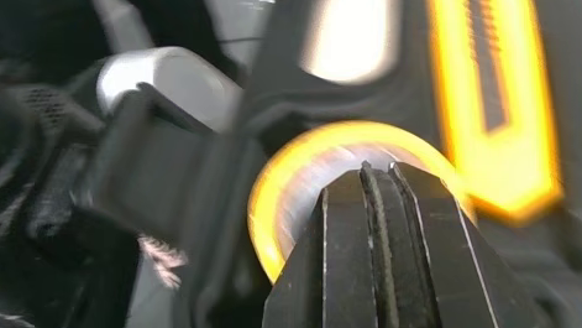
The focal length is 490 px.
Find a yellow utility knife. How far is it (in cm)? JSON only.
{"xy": [489, 66], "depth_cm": 14.0}
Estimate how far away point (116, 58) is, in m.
0.383
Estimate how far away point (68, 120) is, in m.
0.238
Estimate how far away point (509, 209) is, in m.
0.113
